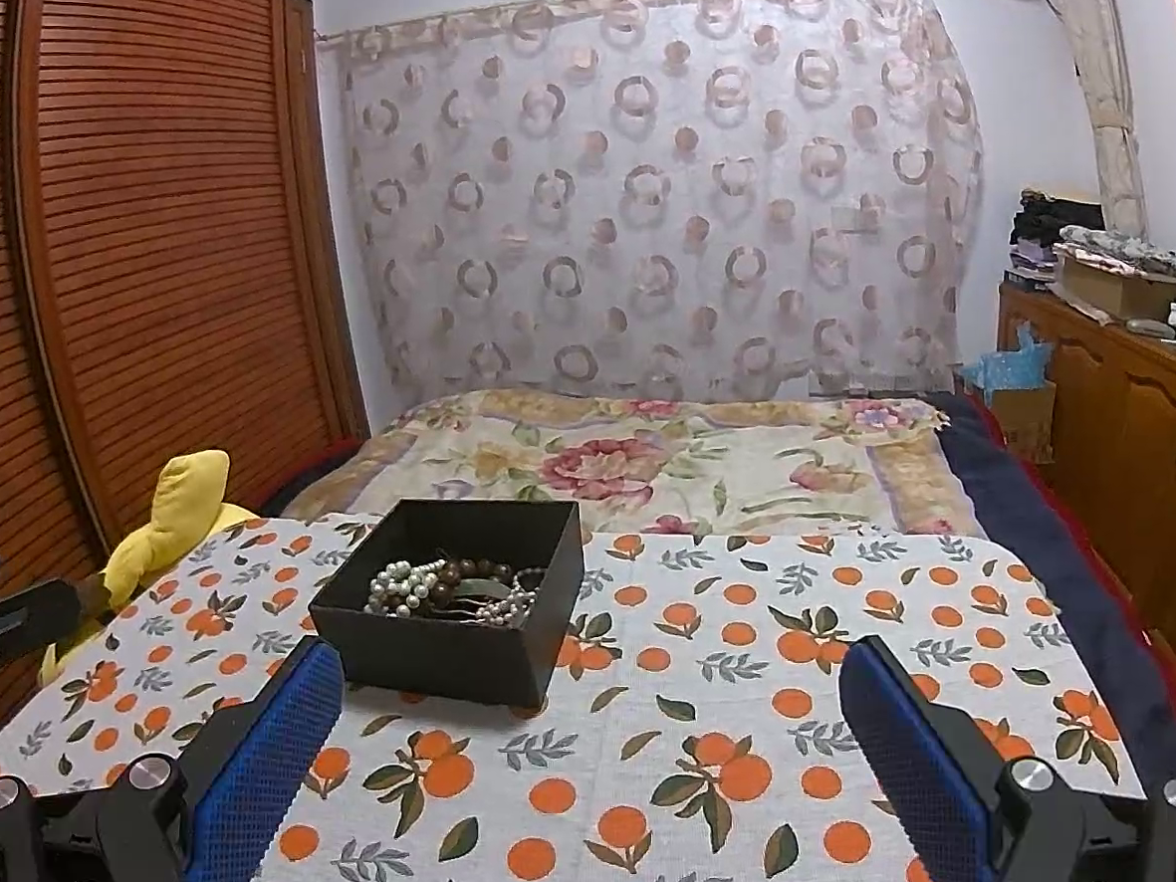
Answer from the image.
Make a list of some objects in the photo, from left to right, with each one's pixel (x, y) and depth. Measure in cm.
- yellow plush toy: [188, 506], 61.7 cm
- black box: [457, 660], 29.8 cm
- floral blanket: [697, 470], 120.5 cm
- cardboard box: [1025, 416], 151.5 cm

